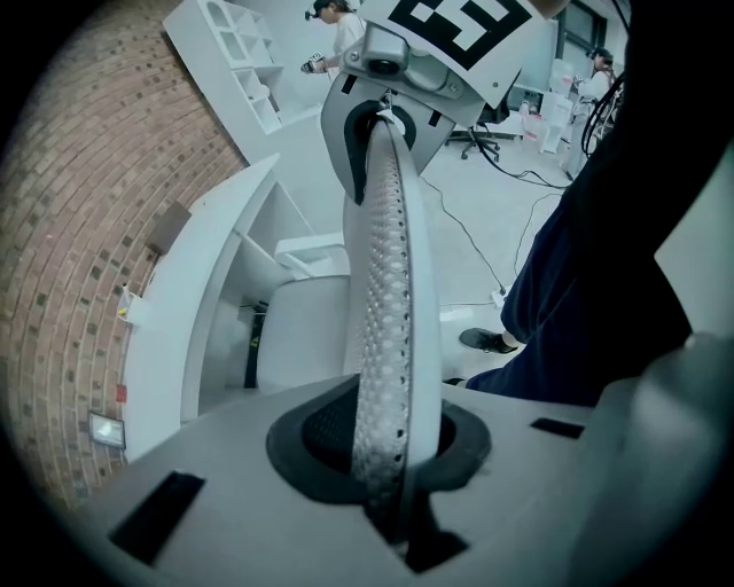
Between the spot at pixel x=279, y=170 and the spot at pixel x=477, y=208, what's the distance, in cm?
They're about 148.4 cm apart.
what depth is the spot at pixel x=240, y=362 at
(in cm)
Depth: 80.7 cm.
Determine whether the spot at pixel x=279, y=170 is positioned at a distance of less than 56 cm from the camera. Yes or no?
no
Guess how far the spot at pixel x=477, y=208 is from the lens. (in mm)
Looks like 1095 mm.
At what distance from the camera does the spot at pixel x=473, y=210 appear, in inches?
43.0 in from the camera.
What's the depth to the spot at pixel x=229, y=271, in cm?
That's 60.1 cm.
